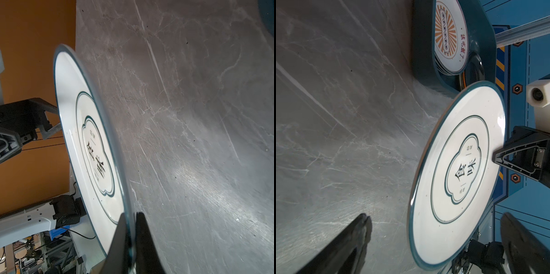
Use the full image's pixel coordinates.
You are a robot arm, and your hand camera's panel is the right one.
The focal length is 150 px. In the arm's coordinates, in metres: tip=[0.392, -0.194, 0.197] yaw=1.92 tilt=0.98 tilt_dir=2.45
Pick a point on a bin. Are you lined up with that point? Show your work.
Bin: at (423, 47)
Spot straight below the gripper: (414, 214)
Error right in the image ≈ 0.137 m
Error up in the image ≈ 0.192 m
Image right, in the arm's axes = (cos(yaw), sin(yaw)) = (cos(1.92), sin(1.92)) = (-0.342, 0.940)
Image up, in the arm's axes = (-sin(yaw), cos(yaw)) = (-0.940, -0.342)
Move = error right × image right + error up × image up = 0.137 × (-0.342, 0.940) + 0.192 × (-0.940, -0.342) = (-0.227, 0.063) m
Target = tip + move = (0.392, -0.194) + (-0.227, 0.063) = (0.165, -0.131) m
Distance to move = √((-0.227)² + 0.063²) = 0.236 m
Lined up (within 0.02 m)? 0.236 ≥ 0.02, so no
